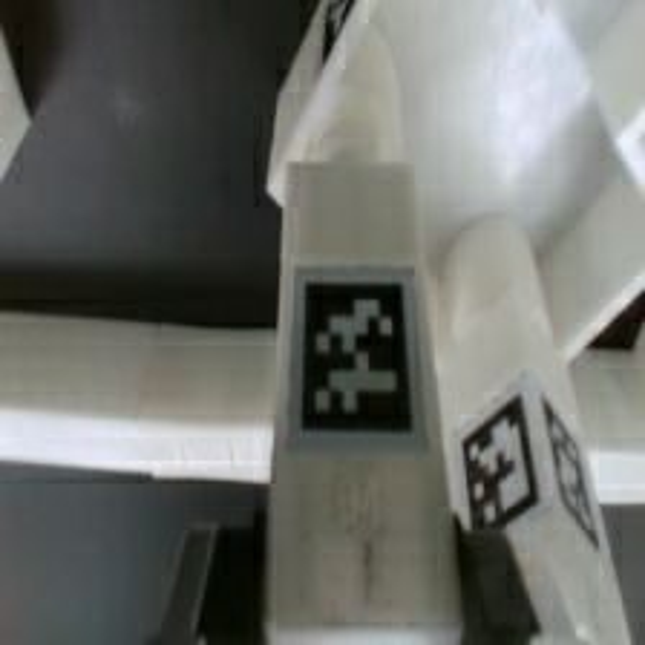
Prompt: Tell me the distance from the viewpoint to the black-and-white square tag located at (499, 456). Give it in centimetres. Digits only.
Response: 12.8

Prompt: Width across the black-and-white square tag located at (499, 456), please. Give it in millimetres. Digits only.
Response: 18

